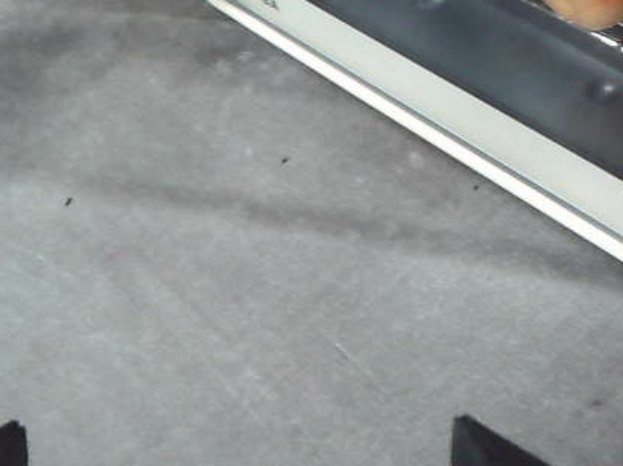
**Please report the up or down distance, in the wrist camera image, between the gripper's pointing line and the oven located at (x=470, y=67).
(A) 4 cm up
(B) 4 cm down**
(A) 4 cm up

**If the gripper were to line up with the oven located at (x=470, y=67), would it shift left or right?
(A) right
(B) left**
(A) right

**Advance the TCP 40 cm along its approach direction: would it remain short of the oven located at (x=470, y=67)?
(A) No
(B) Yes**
(A) No

